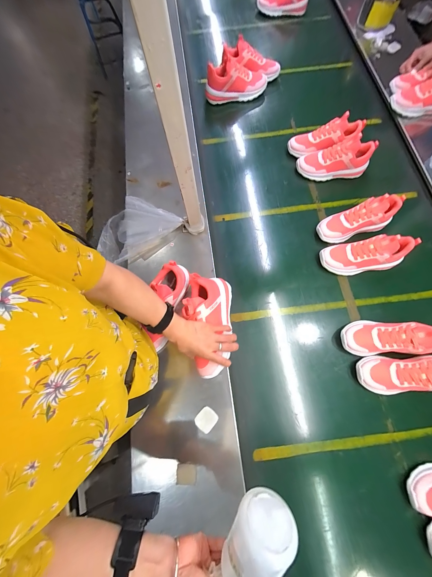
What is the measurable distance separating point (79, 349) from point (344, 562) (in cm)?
76.4

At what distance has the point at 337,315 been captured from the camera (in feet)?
2.08

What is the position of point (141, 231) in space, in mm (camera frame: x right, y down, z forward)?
(-242, -183, 701)

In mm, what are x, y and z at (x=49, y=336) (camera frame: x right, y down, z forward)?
(-168, 49, 218)

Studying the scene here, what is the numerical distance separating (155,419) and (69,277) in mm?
566

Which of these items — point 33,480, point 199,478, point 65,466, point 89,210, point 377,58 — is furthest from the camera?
point 89,210

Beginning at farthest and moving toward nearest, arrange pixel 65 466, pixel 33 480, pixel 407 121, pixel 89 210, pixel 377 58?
pixel 89 210 > pixel 377 58 > pixel 407 121 > pixel 65 466 > pixel 33 480

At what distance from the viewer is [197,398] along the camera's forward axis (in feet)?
1.84

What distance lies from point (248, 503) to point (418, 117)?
4.341 ft

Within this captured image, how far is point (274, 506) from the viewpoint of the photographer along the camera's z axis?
28.7cm

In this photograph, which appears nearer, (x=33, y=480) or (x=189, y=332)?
(x=33, y=480)

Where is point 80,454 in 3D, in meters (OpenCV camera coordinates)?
(-0.152, 0.187, 0.241)

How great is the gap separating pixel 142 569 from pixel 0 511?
0.27 metres

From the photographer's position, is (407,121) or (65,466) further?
(407,121)

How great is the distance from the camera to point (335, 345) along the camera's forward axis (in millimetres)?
610

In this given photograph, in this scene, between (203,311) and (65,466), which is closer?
(65,466)

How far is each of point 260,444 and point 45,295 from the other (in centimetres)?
59.7

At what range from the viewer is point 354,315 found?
0.63 metres

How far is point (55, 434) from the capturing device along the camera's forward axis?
0.22 metres

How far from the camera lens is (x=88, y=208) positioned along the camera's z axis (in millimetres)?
1575

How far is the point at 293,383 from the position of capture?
592 millimetres

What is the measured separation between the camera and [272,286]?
0.67 metres

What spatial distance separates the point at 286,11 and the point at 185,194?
1.30 meters
